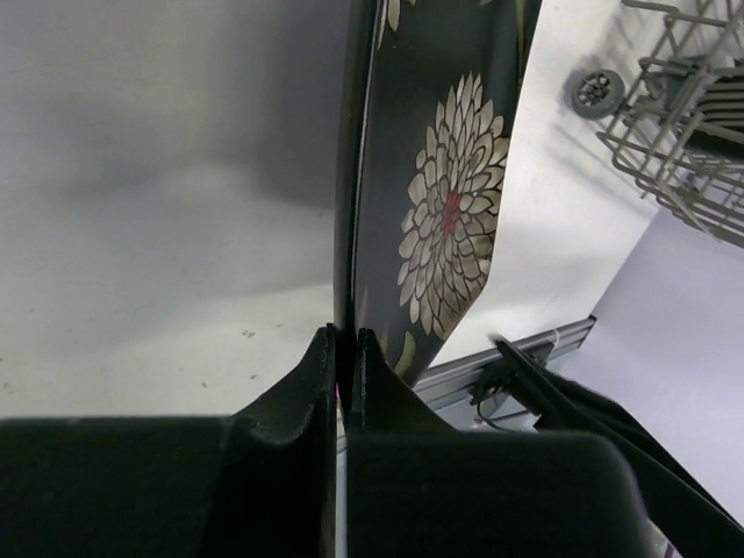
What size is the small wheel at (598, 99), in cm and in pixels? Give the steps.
Physical size ~ 3.4 cm
Endpoints: (598, 71), (598, 119)
Size in the image = 119 - 71 = 48 px
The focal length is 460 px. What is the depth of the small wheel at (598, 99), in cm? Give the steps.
Depth = focal length * physical size / size in the image = 460 * 3.4 / 48 = 32.6 cm
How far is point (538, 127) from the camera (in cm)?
35.4
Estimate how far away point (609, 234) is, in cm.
62.4
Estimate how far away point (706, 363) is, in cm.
73.7
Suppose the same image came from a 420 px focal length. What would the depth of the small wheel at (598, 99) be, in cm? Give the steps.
Depth = focal length * physical size / size in the image = 420 * 3.4 / 48 = 29.8 cm
